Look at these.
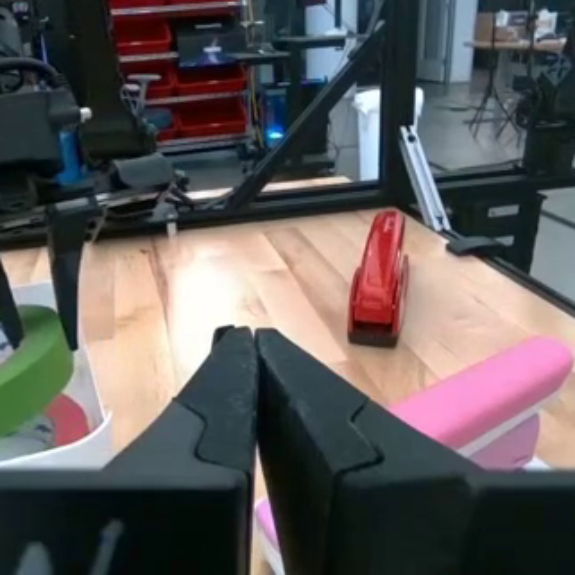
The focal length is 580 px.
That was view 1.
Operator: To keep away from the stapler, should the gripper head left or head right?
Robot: Left
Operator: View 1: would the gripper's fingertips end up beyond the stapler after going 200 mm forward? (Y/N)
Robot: N
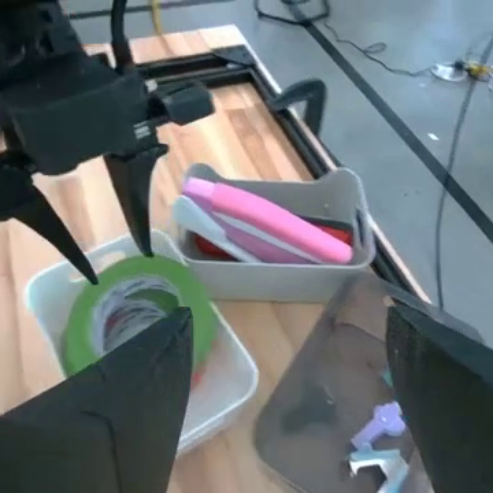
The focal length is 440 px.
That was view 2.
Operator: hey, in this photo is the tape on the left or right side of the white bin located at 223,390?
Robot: Left
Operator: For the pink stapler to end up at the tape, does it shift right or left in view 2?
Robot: Left
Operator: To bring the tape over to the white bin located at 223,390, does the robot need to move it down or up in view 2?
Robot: Down
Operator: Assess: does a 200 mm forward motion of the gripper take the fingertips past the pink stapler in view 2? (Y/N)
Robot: N
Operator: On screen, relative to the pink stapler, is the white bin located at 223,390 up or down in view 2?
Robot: Down
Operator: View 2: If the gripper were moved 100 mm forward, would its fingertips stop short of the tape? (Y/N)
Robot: Y
